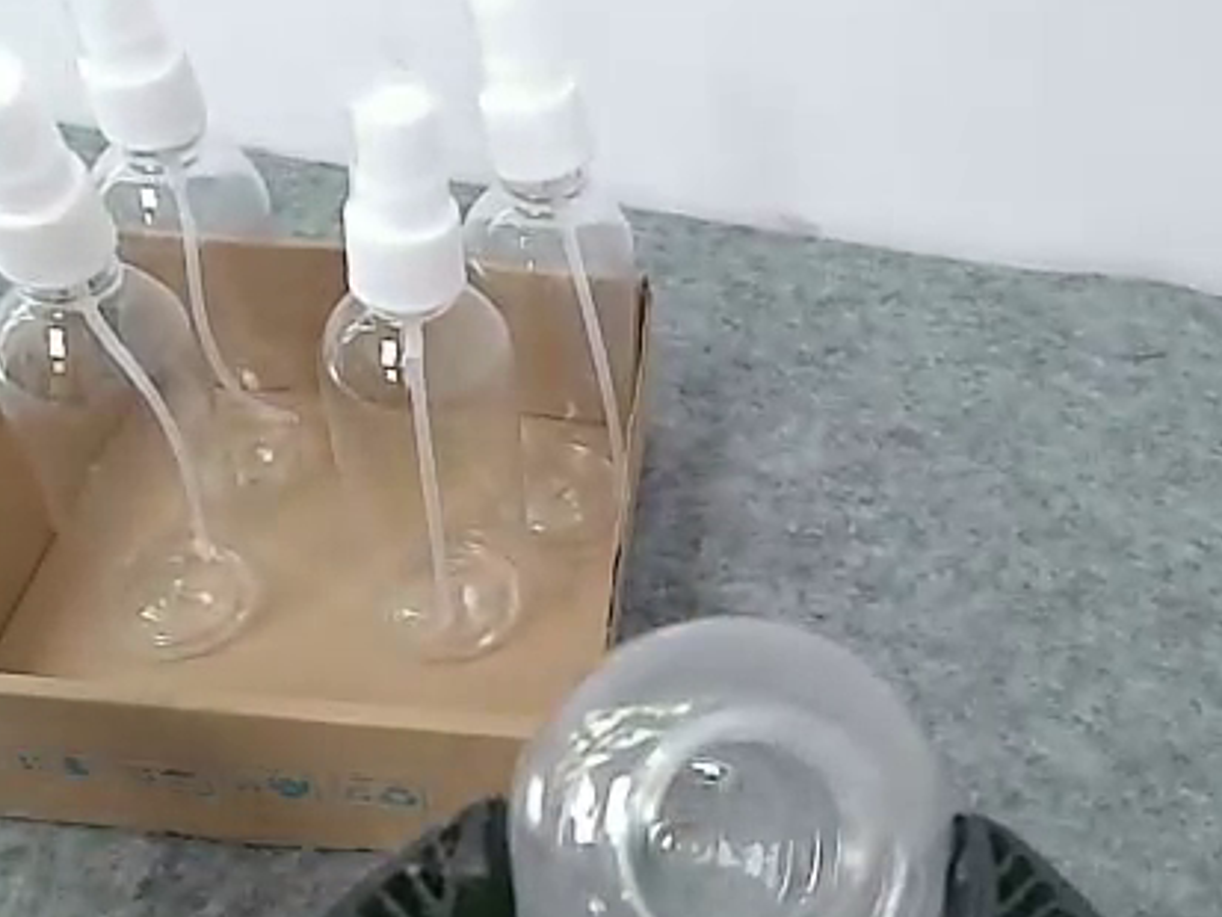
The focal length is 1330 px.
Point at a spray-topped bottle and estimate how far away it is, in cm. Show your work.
Pixel: (167, 178)
Edge pixels: (138, 229), (256, 175)
Size in the image = √((256 − 138)² + (229 − 175)²) = 130 px
True size ≈ 3.2 cm
Distance = focal length × true size ÷ size in the image = 1330 × 3.2 ÷ 130 = 32.7 cm
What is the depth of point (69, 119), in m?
0.483
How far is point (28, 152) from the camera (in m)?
0.236
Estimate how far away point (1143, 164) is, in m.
0.437
